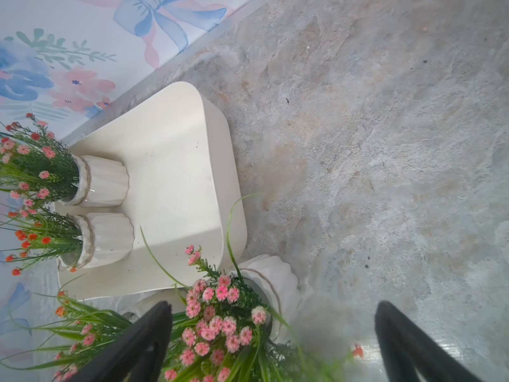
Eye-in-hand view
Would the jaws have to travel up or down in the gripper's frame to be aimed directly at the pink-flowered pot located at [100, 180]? down
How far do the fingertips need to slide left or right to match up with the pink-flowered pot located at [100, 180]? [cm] 31.9 centimetres to the left
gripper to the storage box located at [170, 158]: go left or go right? left
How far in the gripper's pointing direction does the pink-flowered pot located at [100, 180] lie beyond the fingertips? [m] about 0.286 metres
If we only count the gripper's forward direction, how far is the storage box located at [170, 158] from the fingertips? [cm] about 31.8 centimetres
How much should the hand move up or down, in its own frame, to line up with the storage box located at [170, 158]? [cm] 4.0 centimetres down
